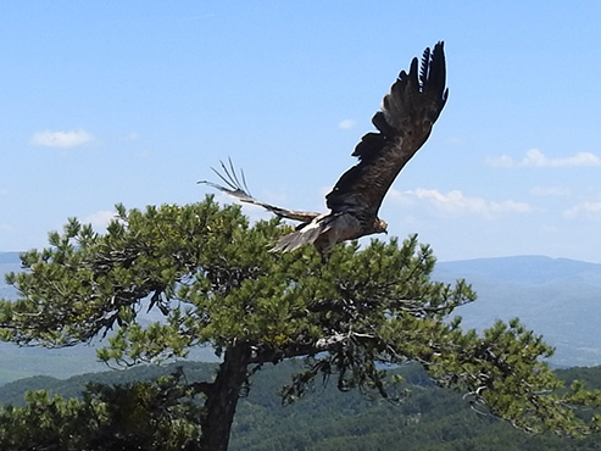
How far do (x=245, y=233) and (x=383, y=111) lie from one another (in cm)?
238

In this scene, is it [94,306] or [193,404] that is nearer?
[94,306]

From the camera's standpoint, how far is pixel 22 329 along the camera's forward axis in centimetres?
1020

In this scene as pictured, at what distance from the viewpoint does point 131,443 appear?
1121 cm

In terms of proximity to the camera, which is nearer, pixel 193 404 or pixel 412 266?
pixel 412 266

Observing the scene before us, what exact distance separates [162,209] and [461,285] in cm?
393

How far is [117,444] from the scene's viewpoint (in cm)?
1116

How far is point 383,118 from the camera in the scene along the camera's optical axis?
9.06 metres

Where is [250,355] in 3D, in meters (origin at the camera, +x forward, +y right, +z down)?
(10.40, -0.60, 1.59)

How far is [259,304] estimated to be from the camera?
29.5ft

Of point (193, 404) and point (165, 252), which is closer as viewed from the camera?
point (165, 252)

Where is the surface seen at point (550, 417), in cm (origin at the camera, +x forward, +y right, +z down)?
(988, 297, 228)

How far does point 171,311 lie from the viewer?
31.0 feet

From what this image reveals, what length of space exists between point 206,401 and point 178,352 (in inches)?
87.4

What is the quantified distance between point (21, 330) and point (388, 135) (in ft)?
16.2

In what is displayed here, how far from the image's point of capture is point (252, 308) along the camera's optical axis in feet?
30.1

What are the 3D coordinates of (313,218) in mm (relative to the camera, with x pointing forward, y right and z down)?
(10557, 177, -88)

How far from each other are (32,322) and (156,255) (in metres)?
1.68

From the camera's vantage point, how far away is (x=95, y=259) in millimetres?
10669

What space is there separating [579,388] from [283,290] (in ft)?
12.7

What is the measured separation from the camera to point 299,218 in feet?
34.9
